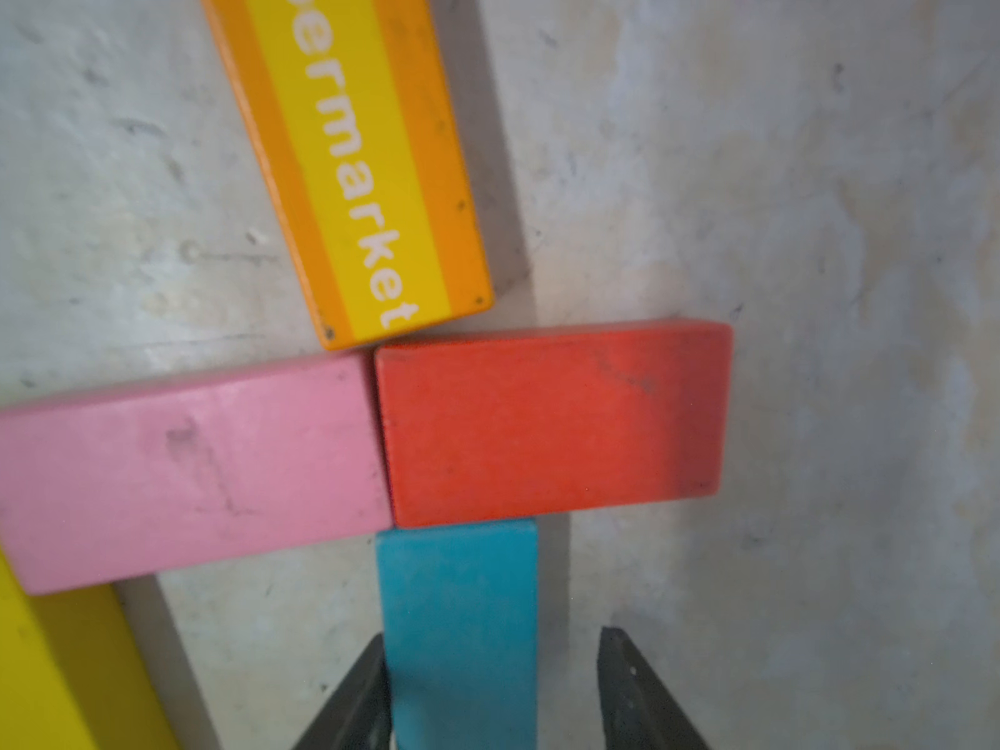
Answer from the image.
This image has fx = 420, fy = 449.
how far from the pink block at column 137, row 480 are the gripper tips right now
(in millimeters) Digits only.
75
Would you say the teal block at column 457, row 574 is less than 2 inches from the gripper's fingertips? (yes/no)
yes
